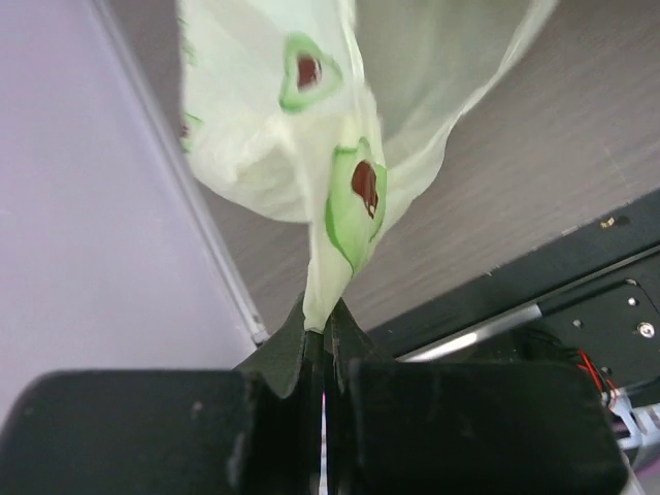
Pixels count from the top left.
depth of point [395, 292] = 15.1 in
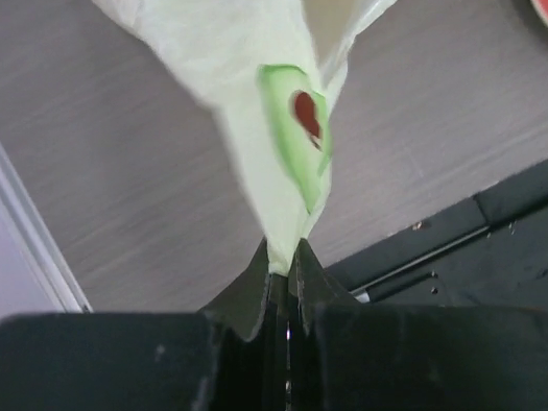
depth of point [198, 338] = 1.3 in
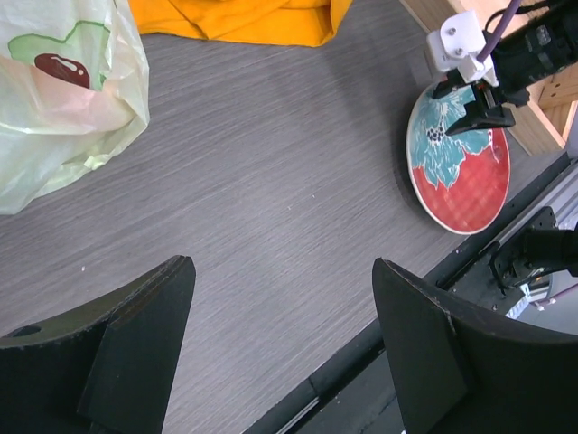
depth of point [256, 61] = 14.9 in
